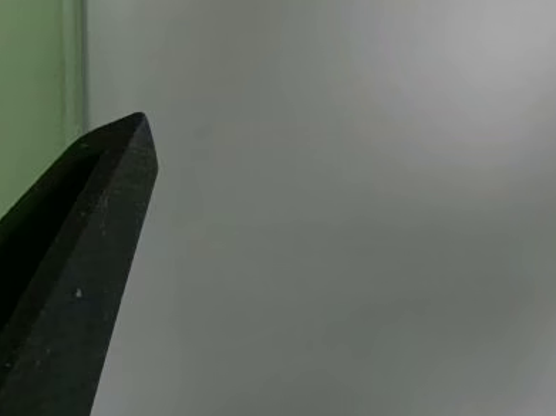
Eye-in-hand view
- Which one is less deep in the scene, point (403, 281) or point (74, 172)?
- Point (74, 172)
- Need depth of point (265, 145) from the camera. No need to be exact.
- About 24cm
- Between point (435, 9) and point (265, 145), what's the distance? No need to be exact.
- About 6cm
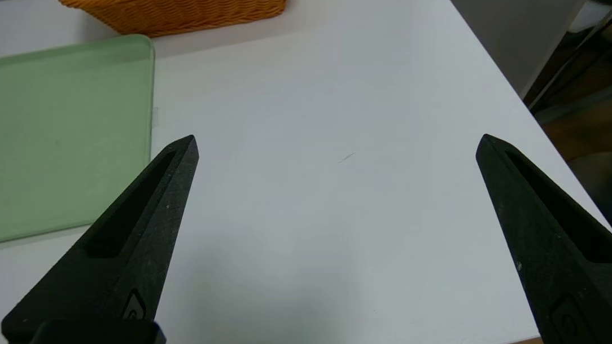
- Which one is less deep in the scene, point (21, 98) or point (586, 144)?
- Point (21, 98)
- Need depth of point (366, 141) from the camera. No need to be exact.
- About 37cm
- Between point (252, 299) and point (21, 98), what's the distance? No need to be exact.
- About 38cm
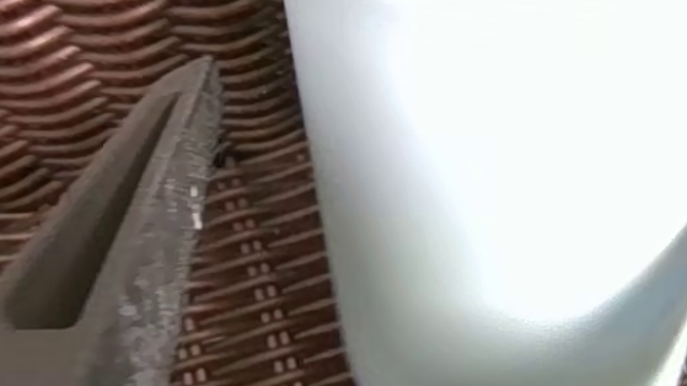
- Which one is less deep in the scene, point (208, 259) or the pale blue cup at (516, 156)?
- The pale blue cup at (516, 156)
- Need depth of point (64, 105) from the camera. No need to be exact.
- About 18cm
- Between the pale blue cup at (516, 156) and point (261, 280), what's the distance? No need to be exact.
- About 12cm
